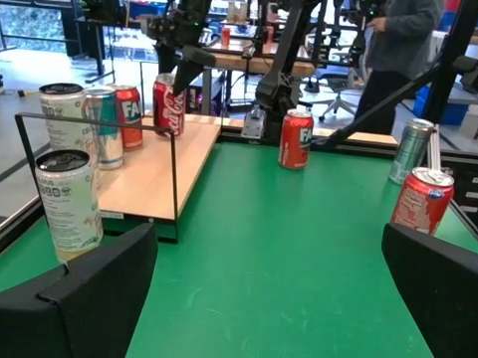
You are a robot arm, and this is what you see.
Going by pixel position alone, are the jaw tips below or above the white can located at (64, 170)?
below

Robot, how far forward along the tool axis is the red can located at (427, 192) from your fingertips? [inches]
12 inches

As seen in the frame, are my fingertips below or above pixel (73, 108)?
below

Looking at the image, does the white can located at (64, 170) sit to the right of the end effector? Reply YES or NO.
NO

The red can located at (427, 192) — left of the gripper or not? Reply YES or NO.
NO

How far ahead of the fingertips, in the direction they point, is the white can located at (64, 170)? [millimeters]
224 millimeters

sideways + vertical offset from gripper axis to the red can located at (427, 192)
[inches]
10 inches right and 4 inches down

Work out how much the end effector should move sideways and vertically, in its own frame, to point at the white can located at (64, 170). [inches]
8 inches left and 2 inches down

